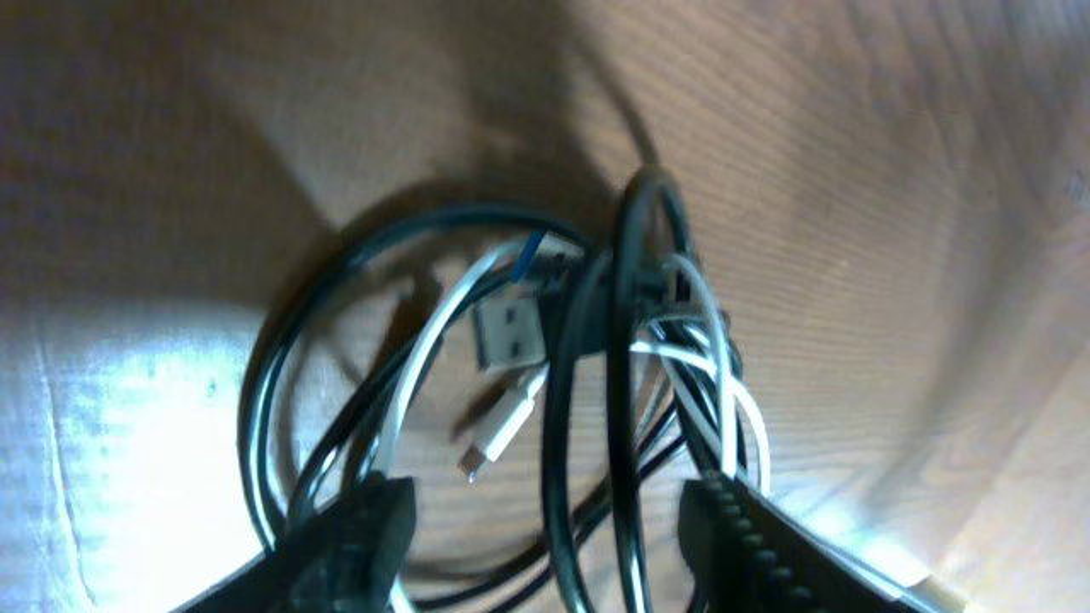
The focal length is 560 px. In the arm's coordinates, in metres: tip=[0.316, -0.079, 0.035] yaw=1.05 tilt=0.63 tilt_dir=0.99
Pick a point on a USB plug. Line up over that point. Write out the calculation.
USB plug: at (508, 329)
Where the gripper would land: (426, 374)
Offset right in the image ≈ 0.019 m
Offset up in the image ≈ 0.009 m
Image right, in the arm's axes = (cos(yaw), sin(yaw)) = (cos(1.05), sin(1.05)) = (0.498, 0.867)
Image up, in the arm's axes = (-sin(yaw), cos(yaw)) = (-0.867, 0.498)
Move = offset right × image right + offset up × image up = 0.019 × (0.498, 0.867) + 0.009 × (-0.867, 0.498) = (0.002, 0.021) m
New position = tip + move = (0.316, -0.079) + (0.002, 0.021) = (0.318, -0.058) m
Length of the move = √(0.002² + 0.021²) = 0.021 m
Lined up before the move (within 0.02 m)? 0.021 ≥ 0.02, so no
